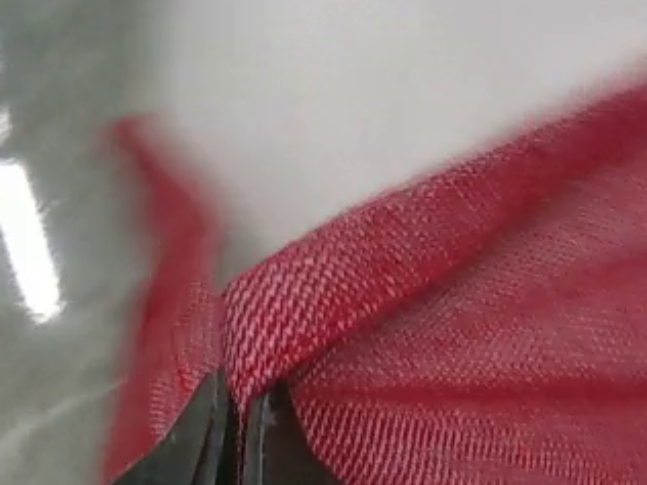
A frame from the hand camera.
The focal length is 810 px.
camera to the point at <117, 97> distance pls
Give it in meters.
The depth of the point at <117, 97> is 0.450 m.

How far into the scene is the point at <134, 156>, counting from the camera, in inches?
The point at <134, 156> has a depth from the camera of 17.6 in.

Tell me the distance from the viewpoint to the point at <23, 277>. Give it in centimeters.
From where the picture was taken, the point at <23, 277> is about 43.8 cm away.

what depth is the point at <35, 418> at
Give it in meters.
The point at <35, 418> has a depth from the camera of 0.431 m.

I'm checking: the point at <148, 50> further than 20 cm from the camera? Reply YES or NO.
YES

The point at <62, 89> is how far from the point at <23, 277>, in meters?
The straight-line distance between the point at <23, 277> and the point at <62, 89> is 0.108 m.

